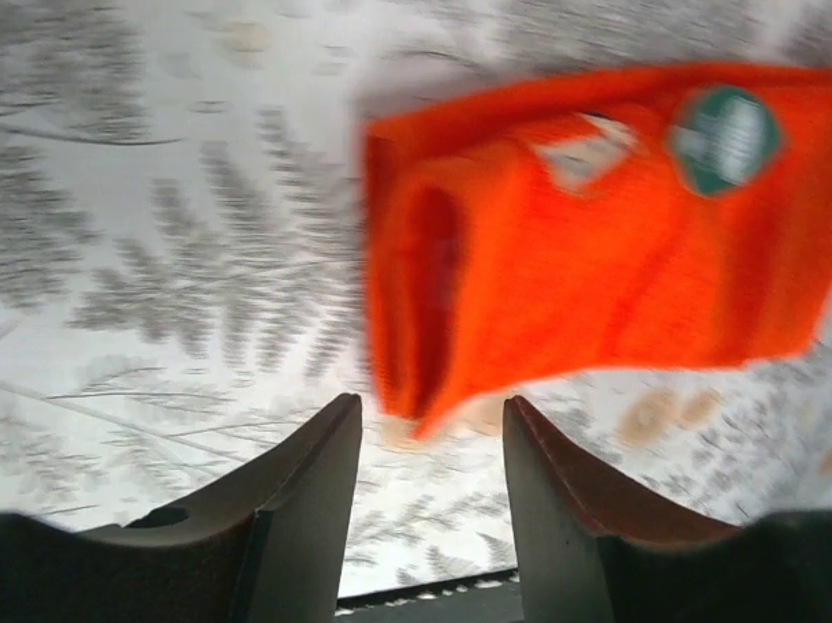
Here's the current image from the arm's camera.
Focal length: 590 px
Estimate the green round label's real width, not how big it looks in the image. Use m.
About 0.041 meters.
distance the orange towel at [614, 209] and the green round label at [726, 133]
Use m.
About 0.052 meters.
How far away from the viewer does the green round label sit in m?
About 0.212 meters.
